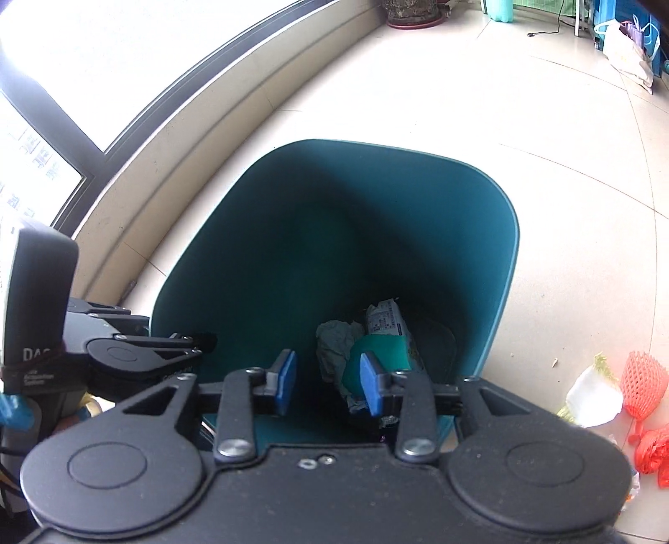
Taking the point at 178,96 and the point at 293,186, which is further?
the point at 178,96

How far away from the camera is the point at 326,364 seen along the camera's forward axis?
465 millimetres

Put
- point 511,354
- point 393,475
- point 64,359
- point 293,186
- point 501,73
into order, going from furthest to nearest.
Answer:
1. point 501,73
2. point 511,354
3. point 293,186
4. point 64,359
5. point 393,475

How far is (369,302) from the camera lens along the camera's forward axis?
475 millimetres

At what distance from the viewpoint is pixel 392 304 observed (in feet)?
1.489

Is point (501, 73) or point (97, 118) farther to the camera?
point (501, 73)

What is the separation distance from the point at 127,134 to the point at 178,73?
23.1 cm

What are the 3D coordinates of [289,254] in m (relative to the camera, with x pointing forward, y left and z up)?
(0.353, 0.045, 0.033)

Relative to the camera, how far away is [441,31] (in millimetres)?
848

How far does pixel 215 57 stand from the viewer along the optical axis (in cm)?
67.8

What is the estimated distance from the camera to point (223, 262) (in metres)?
0.296

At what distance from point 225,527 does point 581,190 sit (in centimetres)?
66.2

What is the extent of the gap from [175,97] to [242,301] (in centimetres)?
67.8

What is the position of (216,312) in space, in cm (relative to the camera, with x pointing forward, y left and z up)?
(31.0, 11.6, -2.9)

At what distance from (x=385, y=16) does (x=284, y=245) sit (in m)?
1.322

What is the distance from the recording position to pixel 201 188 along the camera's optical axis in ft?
2.588

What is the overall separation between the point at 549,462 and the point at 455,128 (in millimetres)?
696

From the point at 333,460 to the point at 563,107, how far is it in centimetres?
88.9

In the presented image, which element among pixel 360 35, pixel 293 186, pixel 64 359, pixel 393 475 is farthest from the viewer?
pixel 360 35

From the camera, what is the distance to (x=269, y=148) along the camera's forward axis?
2.491 ft

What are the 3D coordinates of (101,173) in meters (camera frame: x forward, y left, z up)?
(0.583, 0.556, 0.269)

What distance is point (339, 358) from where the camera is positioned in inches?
17.94

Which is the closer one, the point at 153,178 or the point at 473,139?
the point at 473,139
